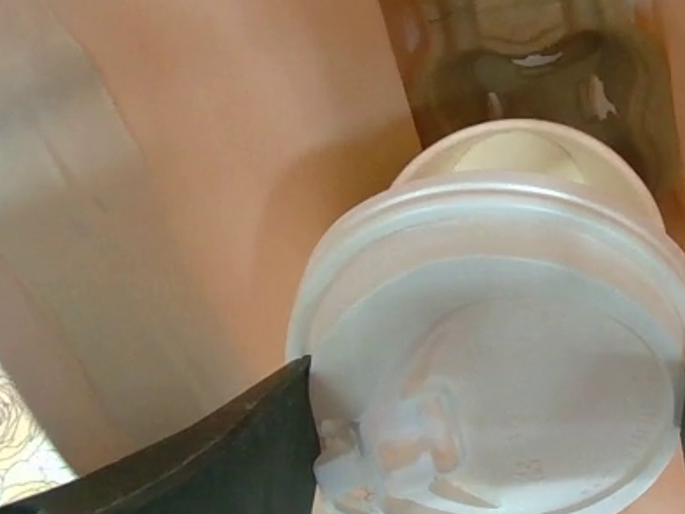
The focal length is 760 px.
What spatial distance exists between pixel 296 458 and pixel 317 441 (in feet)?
0.043

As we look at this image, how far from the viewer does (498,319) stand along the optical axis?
130mm

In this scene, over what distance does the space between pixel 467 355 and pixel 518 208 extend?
2.8cm

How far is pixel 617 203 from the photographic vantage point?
129mm

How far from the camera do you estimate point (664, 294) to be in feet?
0.418

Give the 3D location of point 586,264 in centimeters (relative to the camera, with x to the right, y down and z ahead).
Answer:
(4.1, 0.1, 12.4)

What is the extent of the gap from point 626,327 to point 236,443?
0.224 feet

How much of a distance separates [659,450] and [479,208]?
0.060m

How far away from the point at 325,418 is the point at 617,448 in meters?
0.056

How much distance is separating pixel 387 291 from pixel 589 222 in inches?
1.45

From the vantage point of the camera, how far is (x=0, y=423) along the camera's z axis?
314mm

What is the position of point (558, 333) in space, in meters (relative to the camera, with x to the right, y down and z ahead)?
(0.038, 0.013, 0.130)

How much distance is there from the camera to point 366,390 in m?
0.138

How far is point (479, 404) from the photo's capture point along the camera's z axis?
5.47 inches

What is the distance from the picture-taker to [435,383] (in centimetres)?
13.8

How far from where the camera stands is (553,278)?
125mm

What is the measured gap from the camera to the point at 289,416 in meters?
0.127

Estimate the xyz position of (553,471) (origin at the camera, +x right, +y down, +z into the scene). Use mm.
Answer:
(41, 43, 144)
